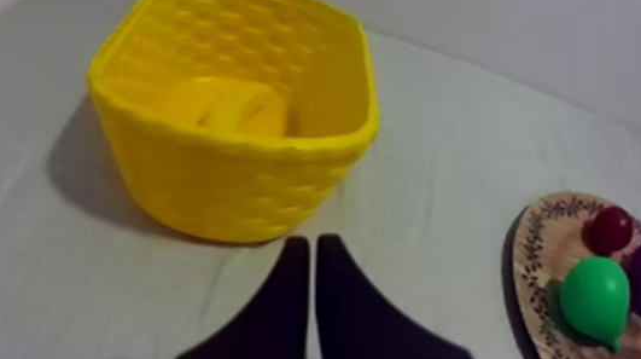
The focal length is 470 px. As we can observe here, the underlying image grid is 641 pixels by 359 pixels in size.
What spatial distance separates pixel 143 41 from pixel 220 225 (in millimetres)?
176

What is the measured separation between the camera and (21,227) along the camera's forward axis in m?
0.309

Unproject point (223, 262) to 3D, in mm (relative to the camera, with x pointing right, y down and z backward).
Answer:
(-72, 63, -343)

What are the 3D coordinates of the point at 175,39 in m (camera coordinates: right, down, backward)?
(-0.141, -0.137, -0.428)

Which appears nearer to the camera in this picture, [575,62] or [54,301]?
[54,301]

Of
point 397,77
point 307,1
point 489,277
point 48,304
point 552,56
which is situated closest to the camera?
point 48,304

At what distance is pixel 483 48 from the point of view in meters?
0.706

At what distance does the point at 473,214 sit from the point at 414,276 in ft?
0.392

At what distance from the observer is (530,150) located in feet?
1.920

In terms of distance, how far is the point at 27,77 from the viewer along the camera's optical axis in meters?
0.429

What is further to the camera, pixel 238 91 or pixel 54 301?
pixel 238 91

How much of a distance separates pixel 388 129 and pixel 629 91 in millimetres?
541

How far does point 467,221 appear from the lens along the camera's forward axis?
1.462 feet

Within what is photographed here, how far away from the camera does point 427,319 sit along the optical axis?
347mm

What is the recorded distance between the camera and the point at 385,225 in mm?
415

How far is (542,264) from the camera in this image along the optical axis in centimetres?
41.4

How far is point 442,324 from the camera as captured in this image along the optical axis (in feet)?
1.135

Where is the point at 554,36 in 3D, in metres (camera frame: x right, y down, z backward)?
(0.389, -0.232, -0.676)

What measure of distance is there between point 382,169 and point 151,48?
25.5 centimetres

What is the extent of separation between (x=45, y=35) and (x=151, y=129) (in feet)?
1.205

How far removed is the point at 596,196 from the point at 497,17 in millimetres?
321

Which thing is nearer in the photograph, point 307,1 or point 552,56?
point 307,1

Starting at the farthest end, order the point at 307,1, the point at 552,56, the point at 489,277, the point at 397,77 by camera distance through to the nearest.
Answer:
the point at 552,56
the point at 397,77
the point at 307,1
the point at 489,277
